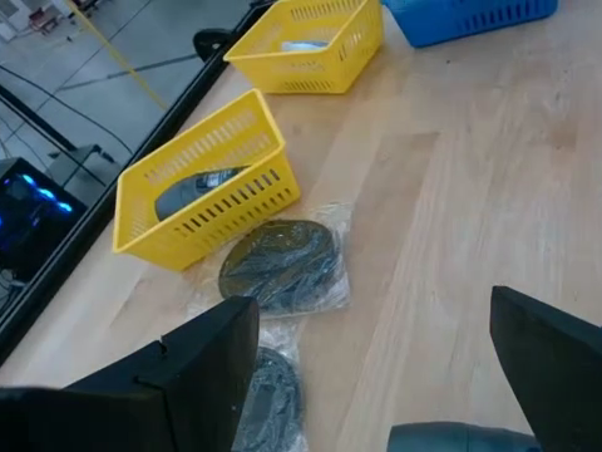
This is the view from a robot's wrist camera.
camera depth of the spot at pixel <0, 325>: 41.6 cm
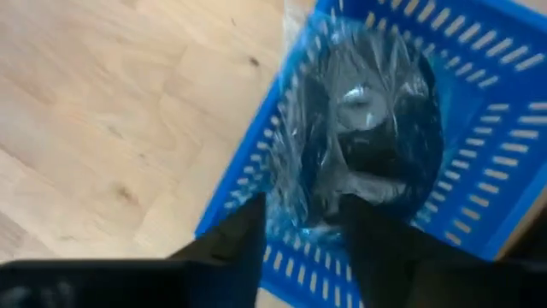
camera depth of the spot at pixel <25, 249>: 20.8 cm
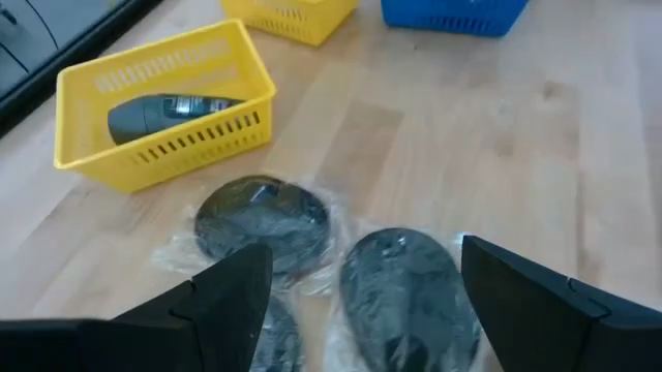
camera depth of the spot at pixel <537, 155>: 26.3 cm
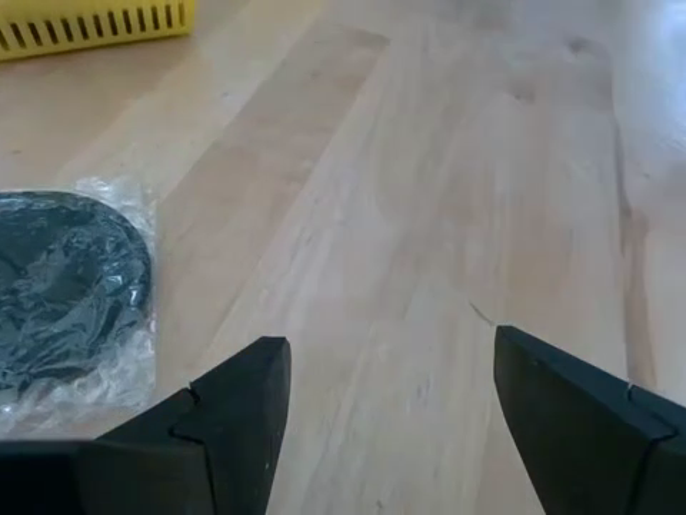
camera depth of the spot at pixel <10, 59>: 23.2 cm
